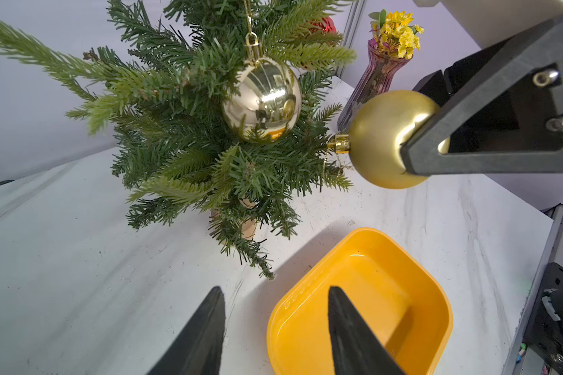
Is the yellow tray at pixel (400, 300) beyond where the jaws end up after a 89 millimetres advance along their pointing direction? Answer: Yes
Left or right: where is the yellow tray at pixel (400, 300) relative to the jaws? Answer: Easy: right.
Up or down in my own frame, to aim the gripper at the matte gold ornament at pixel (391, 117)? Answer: It's up.
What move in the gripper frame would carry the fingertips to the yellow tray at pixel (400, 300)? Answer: Move the gripper 194 millimetres right, 252 millimetres down and 174 millimetres forward.
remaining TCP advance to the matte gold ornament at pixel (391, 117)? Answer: About 64 millimetres.
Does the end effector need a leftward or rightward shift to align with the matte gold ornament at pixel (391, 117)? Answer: Looks like right.
